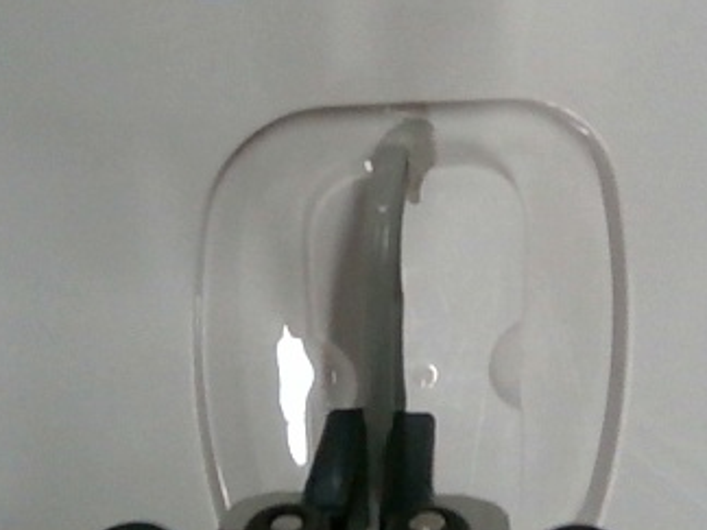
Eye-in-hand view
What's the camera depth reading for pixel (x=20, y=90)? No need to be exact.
19 cm
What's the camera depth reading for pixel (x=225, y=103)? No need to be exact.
19 cm
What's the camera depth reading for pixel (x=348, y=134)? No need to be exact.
20 cm
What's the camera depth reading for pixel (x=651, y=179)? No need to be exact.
21 cm
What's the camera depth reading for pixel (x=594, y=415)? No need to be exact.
23 cm
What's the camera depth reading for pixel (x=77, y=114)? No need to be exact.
19 cm
